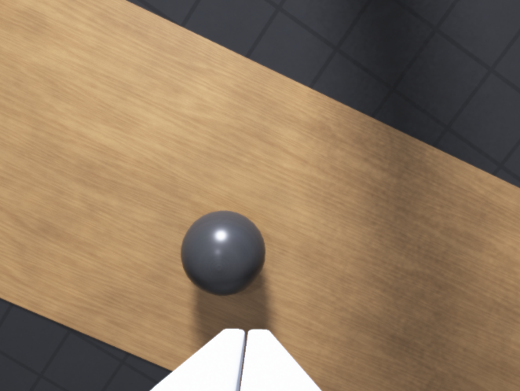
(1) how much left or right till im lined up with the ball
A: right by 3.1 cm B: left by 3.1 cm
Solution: B
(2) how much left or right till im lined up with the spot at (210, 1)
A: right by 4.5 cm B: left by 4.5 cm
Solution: B
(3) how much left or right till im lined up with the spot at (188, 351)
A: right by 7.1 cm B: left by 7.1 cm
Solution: B
